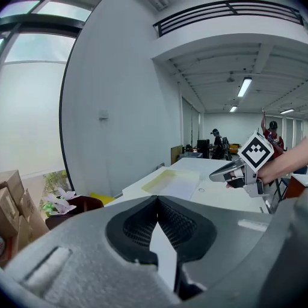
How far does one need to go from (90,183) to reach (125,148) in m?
0.516

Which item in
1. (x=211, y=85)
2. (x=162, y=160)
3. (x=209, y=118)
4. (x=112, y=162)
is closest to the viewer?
(x=112, y=162)

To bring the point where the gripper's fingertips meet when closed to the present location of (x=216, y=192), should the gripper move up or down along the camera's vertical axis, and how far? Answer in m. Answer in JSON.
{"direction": "down", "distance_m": 0.129}

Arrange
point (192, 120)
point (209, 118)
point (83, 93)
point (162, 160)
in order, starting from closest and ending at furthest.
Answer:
point (83, 93) < point (162, 160) < point (192, 120) < point (209, 118)

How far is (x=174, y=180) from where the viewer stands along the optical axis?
0.476 metres

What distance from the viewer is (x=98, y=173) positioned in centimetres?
79.1

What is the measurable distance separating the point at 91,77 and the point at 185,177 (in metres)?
1.146

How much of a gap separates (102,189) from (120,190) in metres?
0.229

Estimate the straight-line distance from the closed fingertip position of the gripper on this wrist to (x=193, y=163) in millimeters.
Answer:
754

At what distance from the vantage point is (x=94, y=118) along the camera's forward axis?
711 mm

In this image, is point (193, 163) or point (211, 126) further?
point (211, 126)

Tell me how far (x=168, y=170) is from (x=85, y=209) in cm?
43.0

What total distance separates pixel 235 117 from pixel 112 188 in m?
6.157

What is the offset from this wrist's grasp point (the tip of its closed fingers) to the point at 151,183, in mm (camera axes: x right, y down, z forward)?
(-20, 89, 313)

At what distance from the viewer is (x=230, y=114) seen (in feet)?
12.496

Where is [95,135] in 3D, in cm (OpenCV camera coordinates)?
(-53.5, -17.1, 73.7)

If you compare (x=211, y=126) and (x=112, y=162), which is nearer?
(x=112, y=162)

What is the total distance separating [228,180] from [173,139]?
180.5 centimetres

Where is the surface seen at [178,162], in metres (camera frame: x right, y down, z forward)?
(0.233, 0.078, 0.849)

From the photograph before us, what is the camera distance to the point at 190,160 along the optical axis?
867 mm

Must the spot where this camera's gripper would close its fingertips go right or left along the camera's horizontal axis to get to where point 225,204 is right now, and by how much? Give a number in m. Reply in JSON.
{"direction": "right", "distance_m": 0.269}

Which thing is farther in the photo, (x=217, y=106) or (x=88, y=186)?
(x=217, y=106)

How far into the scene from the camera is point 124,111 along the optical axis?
0.945 metres

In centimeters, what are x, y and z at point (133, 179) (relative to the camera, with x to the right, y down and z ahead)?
(-27.0, 33.4, 114.5)

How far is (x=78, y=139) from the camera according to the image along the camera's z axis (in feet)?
2.042

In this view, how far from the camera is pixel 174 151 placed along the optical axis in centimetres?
200.2

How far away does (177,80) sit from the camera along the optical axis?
1956 millimetres
